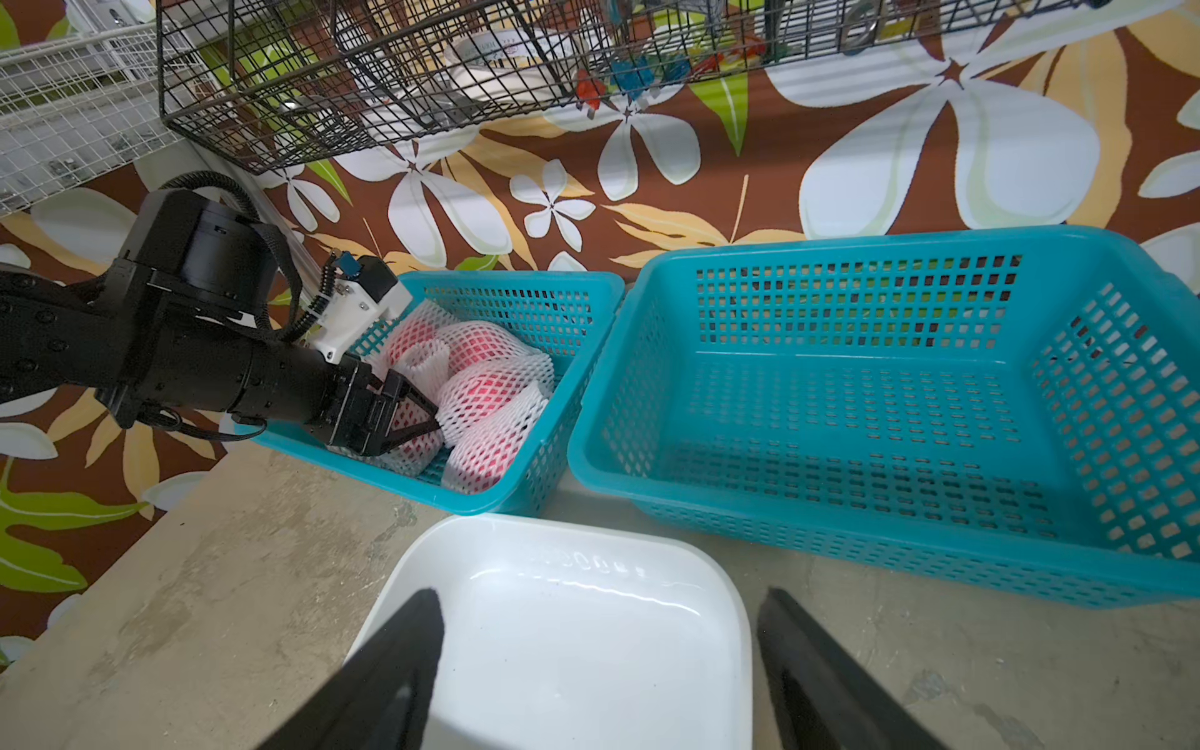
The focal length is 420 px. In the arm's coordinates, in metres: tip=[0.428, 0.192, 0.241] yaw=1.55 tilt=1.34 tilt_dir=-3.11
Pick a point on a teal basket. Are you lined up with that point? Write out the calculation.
Teal basket: at (922, 404)
Where the gripper would land if lowered straight down: below the picture
Error right in the picture ≈ 0.229 m
Error up in the picture ≈ 0.218 m
Picture right, in the arm's axes = (cos(yaw), sin(yaw)) = (cos(1.55), sin(1.55)) = (0.021, 1.000)
Picture up, in the arm's axes = (-sin(yaw), cos(yaw)) = (-1.000, 0.021)
Move = error right × picture right + error up × picture up = 0.229 × (0.021, 1.000) + 0.218 × (-1.000, 0.021) = (-0.213, 0.234) m
Goal = tip + move = (0.428, 0.192) + (-0.213, 0.234) = (0.215, 0.426) m
Distance to move = √((-0.213)² + 0.234²) = 0.316 m
Lined up (within 0.02 m)? 0.316 ≥ 0.02, so no
